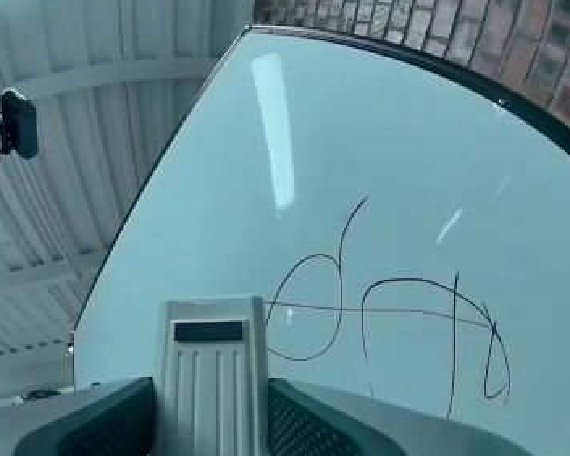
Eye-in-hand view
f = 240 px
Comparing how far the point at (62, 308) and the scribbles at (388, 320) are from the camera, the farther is the point at (62, 308).
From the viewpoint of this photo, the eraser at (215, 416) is 7.5 cm away.
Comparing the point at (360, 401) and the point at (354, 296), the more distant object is the point at (354, 296).
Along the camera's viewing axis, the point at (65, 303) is 187.9 cm out.
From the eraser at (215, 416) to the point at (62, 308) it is 312.4 cm.
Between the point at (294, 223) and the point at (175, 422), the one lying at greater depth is the point at (294, 223).
